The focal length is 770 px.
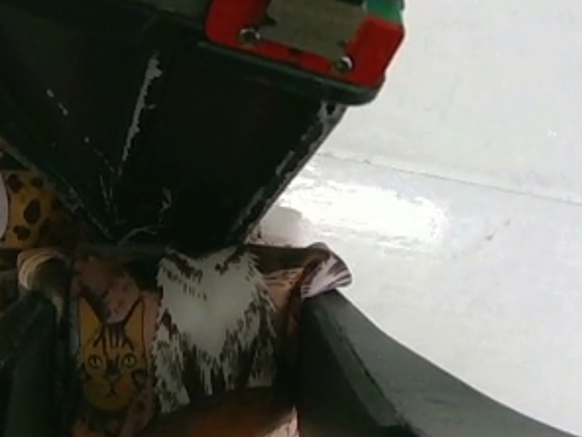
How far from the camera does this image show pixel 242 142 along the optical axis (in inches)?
4.45

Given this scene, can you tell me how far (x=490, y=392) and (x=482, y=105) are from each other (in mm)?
73

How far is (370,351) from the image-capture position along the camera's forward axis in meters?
0.10

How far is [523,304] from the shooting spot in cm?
19.2

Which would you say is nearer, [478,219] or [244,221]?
[244,221]

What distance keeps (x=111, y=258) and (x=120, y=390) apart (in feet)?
0.07

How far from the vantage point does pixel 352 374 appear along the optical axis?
9.7 cm

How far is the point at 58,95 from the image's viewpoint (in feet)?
0.38

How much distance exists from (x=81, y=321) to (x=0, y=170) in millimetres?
42

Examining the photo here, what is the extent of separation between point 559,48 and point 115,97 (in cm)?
10.1

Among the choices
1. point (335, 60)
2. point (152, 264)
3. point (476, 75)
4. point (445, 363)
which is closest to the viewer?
point (335, 60)

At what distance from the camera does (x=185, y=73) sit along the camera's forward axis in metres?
0.10

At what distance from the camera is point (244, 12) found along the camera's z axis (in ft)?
0.25

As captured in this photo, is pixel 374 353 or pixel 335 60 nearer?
pixel 335 60

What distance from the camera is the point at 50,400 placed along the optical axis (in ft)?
0.38

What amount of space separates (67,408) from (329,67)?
70mm

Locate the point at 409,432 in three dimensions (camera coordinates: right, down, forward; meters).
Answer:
(0.011, 0.021, 0.077)

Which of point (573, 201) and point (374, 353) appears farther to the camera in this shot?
point (573, 201)

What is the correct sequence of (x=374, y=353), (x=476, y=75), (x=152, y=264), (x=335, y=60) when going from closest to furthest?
(x=335, y=60) < (x=374, y=353) < (x=152, y=264) < (x=476, y=75)

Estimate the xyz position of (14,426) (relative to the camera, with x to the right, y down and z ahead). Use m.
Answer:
(-0.034, 0.026, 0.092)

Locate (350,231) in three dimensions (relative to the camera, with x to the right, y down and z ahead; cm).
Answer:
(1.3, 0.3, 17.5)

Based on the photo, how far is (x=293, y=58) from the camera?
0.08 meters
